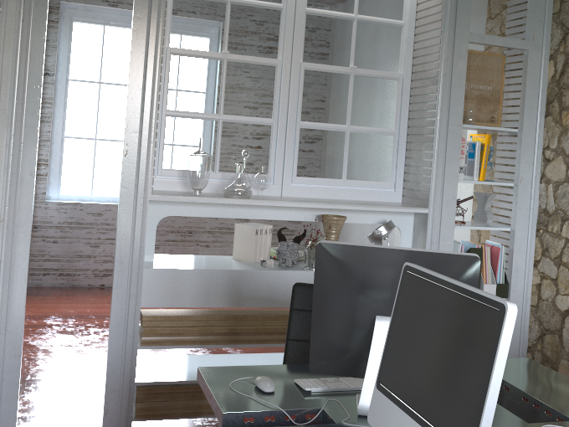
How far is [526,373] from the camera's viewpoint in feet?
8.85

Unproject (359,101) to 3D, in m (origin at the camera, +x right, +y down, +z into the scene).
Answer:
(0.43, -0.64, 4.20)

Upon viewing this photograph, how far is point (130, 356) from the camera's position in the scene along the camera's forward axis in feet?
11.9

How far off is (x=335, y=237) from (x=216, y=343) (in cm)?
81

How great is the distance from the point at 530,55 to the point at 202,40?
184 centimetres

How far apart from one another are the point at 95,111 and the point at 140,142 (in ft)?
12.9

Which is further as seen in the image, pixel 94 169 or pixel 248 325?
pixel 94 169

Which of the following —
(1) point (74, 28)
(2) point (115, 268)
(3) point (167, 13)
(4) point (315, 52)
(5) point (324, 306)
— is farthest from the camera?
(1) point (74, 28)

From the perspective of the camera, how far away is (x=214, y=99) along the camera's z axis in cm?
397

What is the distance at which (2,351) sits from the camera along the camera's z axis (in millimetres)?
3453

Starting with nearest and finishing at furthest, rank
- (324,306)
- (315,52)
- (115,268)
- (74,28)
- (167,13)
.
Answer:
1. (324,306)
2. (115,268)
3. (167,13)
4. (315,52)
5. (74,28)

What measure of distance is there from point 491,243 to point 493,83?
0.94 m

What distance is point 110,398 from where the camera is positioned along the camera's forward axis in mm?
3631

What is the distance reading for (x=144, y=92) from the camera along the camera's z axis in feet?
11.5

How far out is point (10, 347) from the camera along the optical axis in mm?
3479

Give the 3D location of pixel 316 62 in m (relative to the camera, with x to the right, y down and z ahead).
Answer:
(0.18, -0.85, 4.10)

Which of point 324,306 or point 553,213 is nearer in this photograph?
point 324,306

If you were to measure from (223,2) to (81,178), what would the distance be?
3.80m

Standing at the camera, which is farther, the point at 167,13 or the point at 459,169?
the point at 459,169

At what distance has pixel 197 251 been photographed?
751 centimetres

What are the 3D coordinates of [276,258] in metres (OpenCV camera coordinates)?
(-0.04, 0.24, 4.11)

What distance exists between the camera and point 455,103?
3.96 m

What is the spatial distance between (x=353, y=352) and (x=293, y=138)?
2.01 meters
